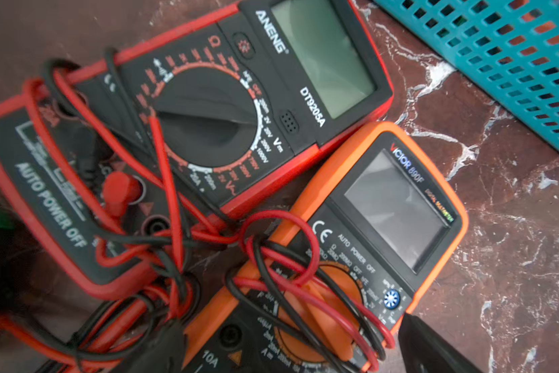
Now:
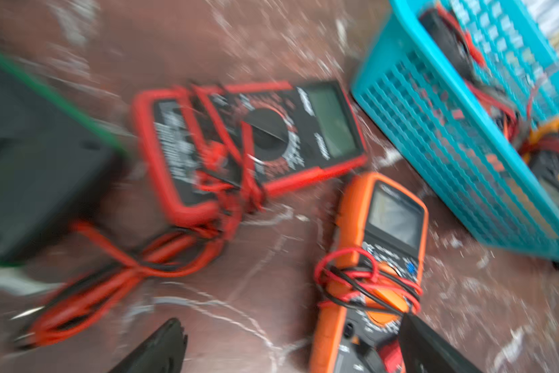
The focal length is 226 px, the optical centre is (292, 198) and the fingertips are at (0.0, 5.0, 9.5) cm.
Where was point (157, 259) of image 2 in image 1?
[103, 344]
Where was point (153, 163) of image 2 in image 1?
[34, 232]
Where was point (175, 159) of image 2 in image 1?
[60, 216]
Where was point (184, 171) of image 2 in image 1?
[78, 232]
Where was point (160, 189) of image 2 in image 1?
[60, 266]
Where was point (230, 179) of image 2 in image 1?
[145, 232]
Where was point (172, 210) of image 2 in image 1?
[87, 292]
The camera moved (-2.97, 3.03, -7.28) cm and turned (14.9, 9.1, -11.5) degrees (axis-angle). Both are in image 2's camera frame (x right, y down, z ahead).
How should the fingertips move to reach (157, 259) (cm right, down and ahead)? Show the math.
Match in image 1: (103, 344)
Lens distortion: small
With the camera's turn undone = (103, 344) rotated by (-14.9, -9.1, 11.5) degrees = (-80, 423)
Parallax in x = -80 − 157 = -237 px
Pixels from centre = -80 − 292 = -372 px
Depth = (focal length × move right − pixels from centre × move ahead) ÷ parallax = (226 × (-2.97) − (-372) × (-7.28)) ÷ (-237) = (-671.22 − 2708.16) ÷ (-237) = -3379.38 ÷ (-237) = 14.3 cm
Right of the camera ≈ -8.6 cm
Down from the camera ≈ 3.6 cm
From the fingertips = (right, down, depth) − fingertips = (-8.6, 3.6, 14.3) − (0.0, 5.0, 9.5) = (-8.6, -1.4, 4.8) cm
Between the fingers? no
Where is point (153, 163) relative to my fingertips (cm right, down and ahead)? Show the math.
Match in image 1: (34, 232)
Lens distortion: small
With the camera's turn undone = (34, 232) rotated by (-14.9, -9.1, 11.5) degrees = (-95, 237)
Parallax in x = -95 − 153 = -248 px
Pixels from centre = -95 − 292 = -387 px
Depth = (focal length × move right − pixels from centre × move ahead) ÷ parallax = (226 × (-2.97) − (-387) × (-7.28)) ÷ (-248) = (-671.22 − 2817.36) ÷ (-248) = -3488.58 ÷ (-248) = 14.1 cm
Right of the camera ≈ -8.7 cm
Down from the camera ≈ -2.0 cm
From the fingertips = (right, down, depth) − fingertips = (-8.7, -2.0, 14.1) − (0.0, 5.0, 9.5) = (-8.7, -7.0, 4.6) cm
Between the fingers? no
